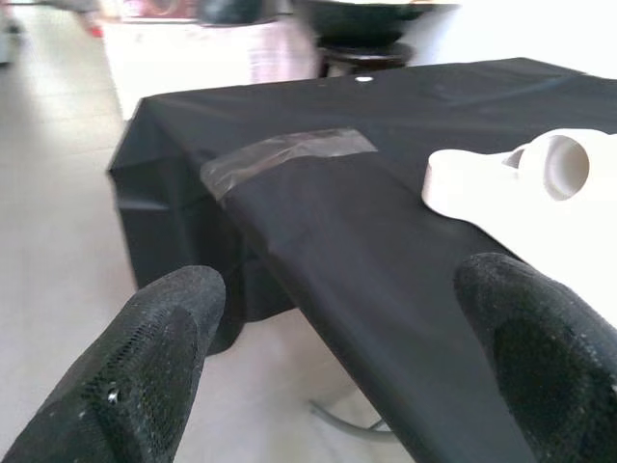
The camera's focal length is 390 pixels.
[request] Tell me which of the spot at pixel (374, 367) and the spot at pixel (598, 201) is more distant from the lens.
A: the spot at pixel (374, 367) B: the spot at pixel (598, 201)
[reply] B
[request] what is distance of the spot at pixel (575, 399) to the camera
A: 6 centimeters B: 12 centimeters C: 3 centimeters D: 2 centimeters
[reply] A
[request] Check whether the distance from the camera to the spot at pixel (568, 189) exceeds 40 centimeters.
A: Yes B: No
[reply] B
